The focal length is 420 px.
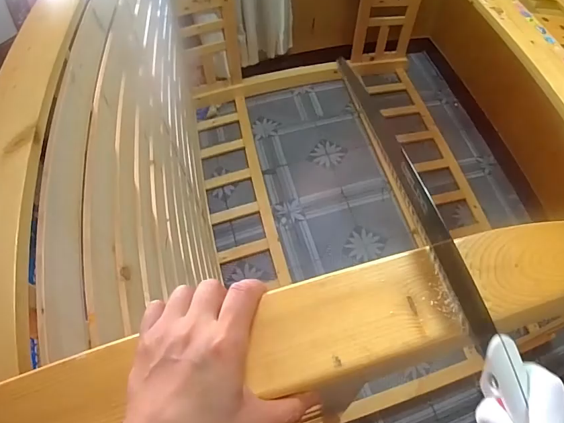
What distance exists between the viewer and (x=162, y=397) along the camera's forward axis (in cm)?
21.5

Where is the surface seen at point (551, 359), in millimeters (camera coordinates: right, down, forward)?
(1256, 682, 1562)

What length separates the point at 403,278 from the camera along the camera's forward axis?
27.5 cm

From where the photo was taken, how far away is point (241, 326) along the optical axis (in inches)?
9.71

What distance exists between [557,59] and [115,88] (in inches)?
42.16

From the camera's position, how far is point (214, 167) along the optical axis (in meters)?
2.314

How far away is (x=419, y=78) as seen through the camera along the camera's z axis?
2547mm

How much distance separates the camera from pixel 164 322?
256 millimetres

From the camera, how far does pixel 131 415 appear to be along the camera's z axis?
0.217 meters

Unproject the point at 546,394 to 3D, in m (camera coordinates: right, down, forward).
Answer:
(0.146, 0.101, 0.181)

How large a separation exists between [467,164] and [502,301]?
83.94 inches

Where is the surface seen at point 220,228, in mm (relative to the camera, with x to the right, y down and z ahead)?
(-318, 80, 2128)

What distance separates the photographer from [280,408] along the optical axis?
237 mm

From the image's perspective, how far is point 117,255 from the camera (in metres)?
0.651
